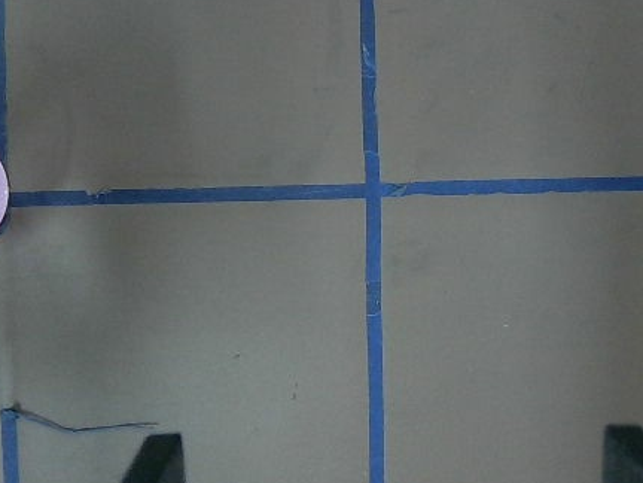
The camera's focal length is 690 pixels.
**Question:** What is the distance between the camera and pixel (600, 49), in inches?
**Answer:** That's 18.1 inches.

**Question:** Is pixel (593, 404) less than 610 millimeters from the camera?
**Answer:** Yes

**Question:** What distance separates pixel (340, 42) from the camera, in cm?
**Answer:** Looks like 45.6 centimeters.

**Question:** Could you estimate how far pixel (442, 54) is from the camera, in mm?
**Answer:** 458 millimeters.

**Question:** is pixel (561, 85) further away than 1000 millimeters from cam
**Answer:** No

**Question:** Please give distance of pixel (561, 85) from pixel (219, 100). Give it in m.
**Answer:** Roughly 0.232 meters.

